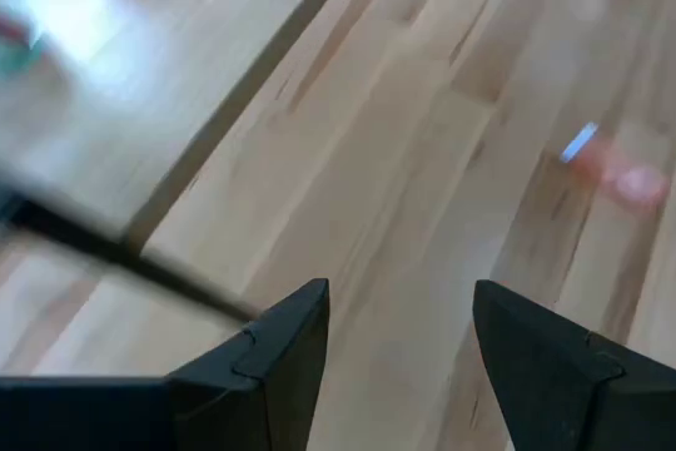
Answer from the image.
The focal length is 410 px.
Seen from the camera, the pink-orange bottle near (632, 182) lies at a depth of 266 millimetres.
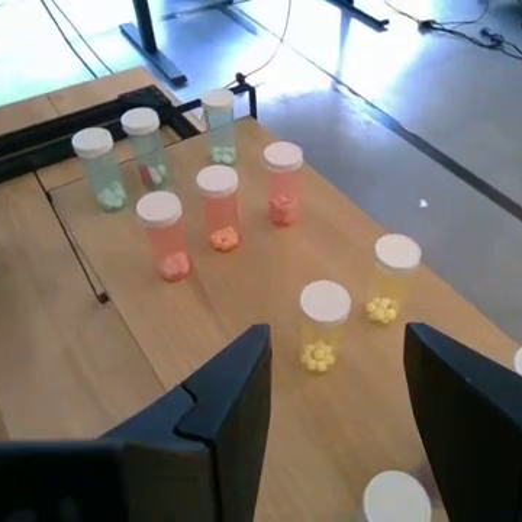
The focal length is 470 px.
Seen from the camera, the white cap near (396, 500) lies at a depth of 182 millimetres.
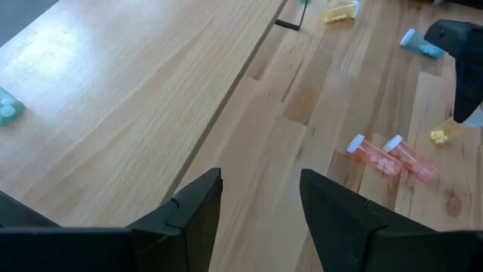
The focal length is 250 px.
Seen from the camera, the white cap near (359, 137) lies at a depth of 312 millimetres.
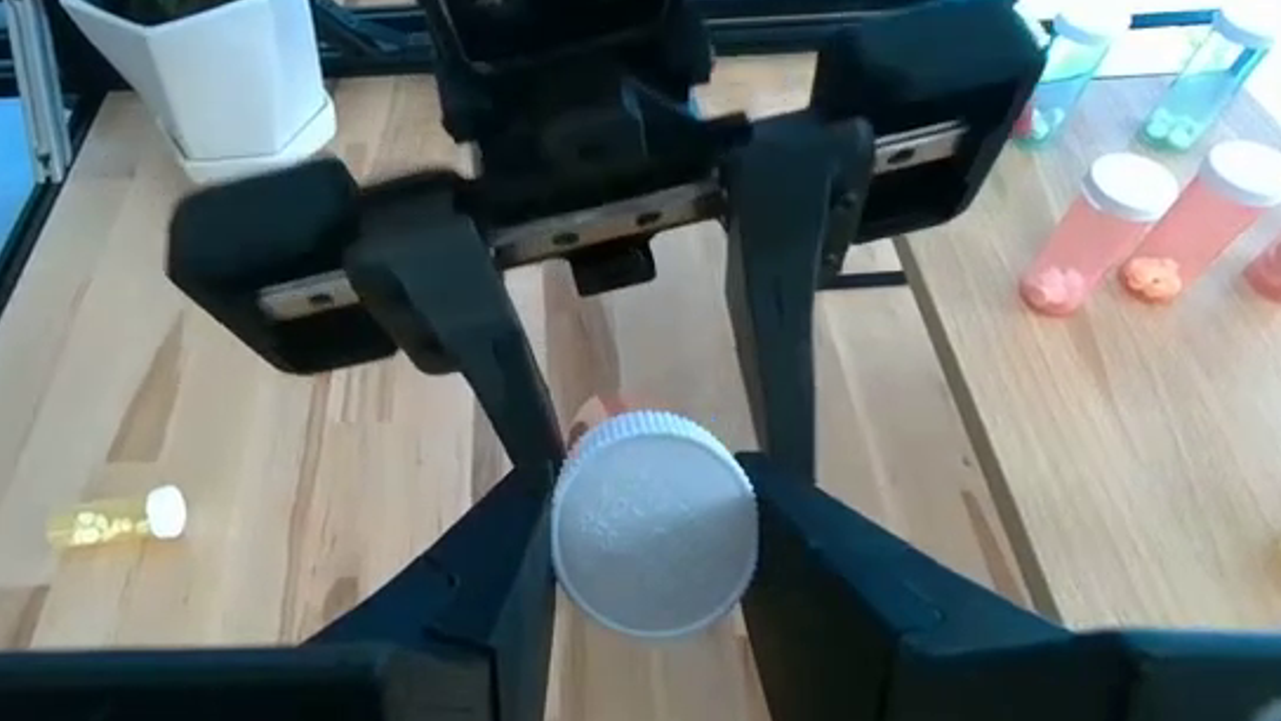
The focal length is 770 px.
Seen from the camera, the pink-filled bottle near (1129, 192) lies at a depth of 252 millimetres.
